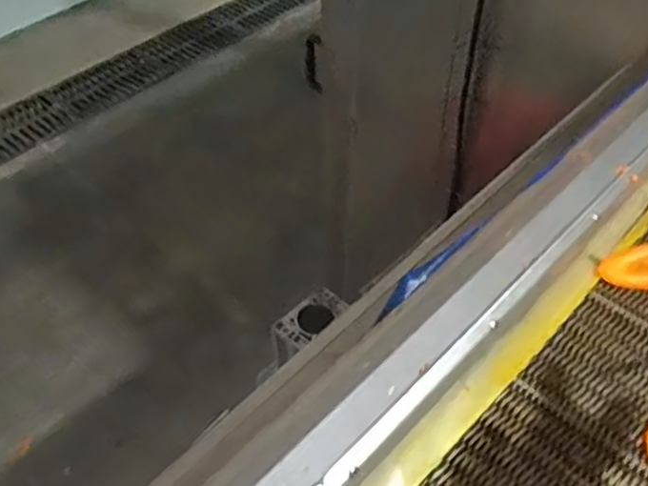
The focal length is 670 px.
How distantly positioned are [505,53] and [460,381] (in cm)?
71.3

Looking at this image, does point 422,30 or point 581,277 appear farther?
point 422,30

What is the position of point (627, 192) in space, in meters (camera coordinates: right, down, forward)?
(0.281, -0.046, 0.624)

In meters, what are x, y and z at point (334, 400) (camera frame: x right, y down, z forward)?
(0.007, 0.105, 0.449)

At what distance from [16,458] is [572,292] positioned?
253.0cm

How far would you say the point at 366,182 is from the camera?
1453 mm

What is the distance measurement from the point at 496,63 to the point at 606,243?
547 millimetres

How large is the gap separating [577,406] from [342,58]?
971 millimetres

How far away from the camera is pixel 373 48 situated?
1268 mm

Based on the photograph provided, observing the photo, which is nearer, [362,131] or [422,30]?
[422,30]

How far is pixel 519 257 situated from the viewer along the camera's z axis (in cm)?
54.8

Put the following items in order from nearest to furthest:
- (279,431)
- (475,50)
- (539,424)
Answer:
(279,431)
(539,424)
(475,50)

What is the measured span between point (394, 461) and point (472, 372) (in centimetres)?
9.1

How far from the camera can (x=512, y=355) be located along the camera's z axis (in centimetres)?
51.3

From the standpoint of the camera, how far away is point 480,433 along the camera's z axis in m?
0.481

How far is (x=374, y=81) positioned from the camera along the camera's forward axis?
1.300 meters

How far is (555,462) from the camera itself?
47.1cm

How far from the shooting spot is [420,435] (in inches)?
18.40

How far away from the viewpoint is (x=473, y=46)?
3.377 ft

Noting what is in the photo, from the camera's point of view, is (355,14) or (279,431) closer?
(279,431)

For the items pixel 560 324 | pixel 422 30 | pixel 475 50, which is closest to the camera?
pixel 560 324

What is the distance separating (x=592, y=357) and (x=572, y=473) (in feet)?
0.317

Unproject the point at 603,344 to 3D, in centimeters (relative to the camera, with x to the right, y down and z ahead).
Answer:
(22.0, 8.0, 52.9)
